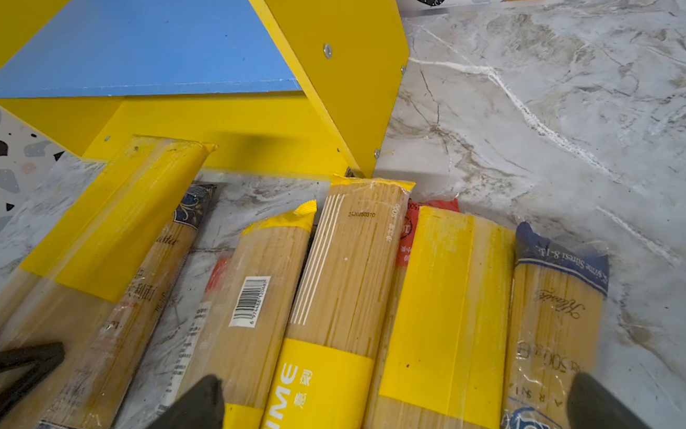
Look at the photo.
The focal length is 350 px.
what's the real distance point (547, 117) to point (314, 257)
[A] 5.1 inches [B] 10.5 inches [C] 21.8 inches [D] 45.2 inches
B
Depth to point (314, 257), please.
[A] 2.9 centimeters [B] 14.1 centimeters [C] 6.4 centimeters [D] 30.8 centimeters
D
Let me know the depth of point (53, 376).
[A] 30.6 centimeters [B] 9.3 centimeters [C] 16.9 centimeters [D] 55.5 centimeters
A
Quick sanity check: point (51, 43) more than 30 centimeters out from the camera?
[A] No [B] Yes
B
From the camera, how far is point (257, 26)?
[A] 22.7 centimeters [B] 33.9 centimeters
B
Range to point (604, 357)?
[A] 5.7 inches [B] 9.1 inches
B
